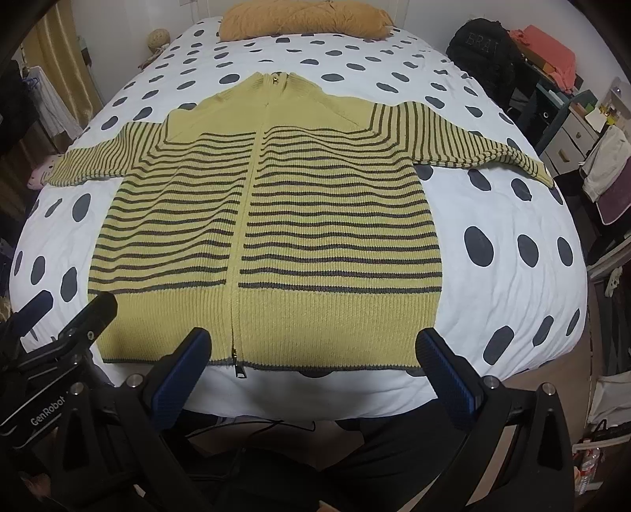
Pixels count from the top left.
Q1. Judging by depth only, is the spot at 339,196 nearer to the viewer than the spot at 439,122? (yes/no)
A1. yes

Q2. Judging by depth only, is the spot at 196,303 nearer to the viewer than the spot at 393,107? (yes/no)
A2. yes

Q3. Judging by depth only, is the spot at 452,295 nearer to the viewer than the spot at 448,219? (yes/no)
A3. yes

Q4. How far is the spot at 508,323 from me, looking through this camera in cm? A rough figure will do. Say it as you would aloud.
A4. twenty-seven centimetres

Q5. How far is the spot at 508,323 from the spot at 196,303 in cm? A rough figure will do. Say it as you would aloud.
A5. forty-three centimetres

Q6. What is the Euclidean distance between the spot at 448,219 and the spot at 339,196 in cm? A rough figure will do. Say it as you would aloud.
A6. seventeen centimetres

